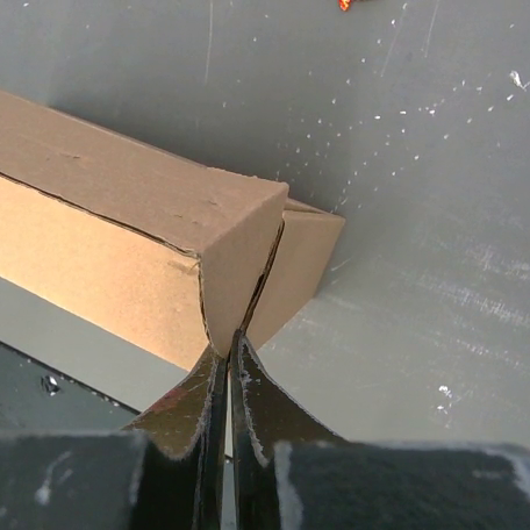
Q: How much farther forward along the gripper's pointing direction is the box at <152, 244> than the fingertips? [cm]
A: Approximately 2.1 centimetres
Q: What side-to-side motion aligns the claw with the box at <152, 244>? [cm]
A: 2.4 centimetres to the left
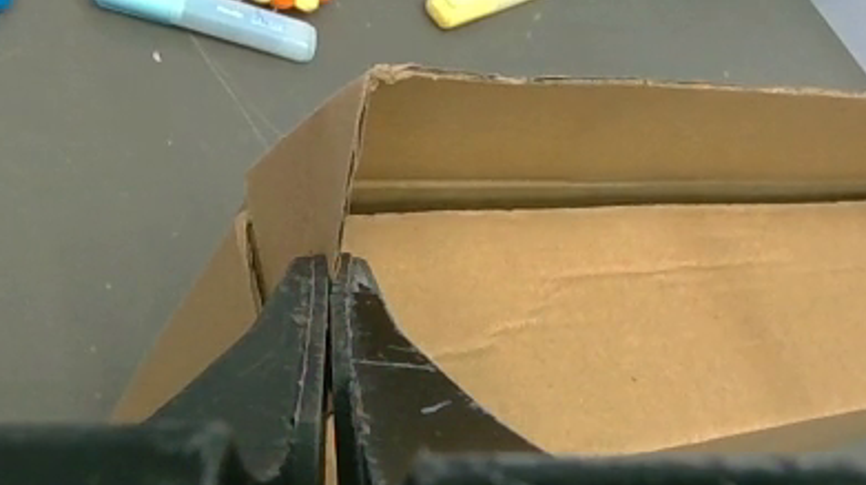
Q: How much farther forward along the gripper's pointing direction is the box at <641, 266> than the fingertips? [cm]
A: Approximately 3.9 centimetres
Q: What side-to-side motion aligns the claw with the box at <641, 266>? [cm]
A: 7.7 centimetres to the right
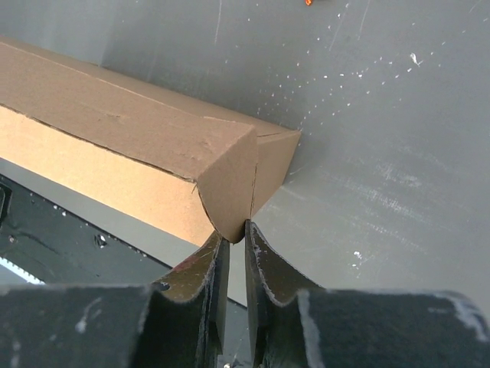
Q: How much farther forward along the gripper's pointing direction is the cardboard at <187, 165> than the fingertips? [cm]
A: Approximately 1.8 centimetres
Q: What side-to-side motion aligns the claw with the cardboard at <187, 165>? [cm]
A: 2.3 centimetres to the left
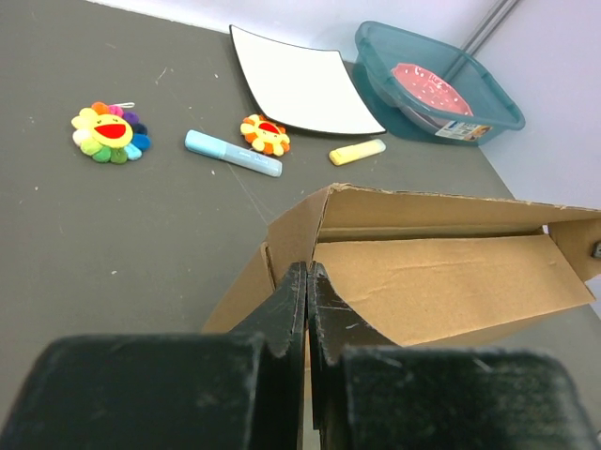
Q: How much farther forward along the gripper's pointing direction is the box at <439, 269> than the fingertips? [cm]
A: Approximately 4.0 centimetres
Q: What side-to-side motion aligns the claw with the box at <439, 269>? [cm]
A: 7.9 centimetres to the right
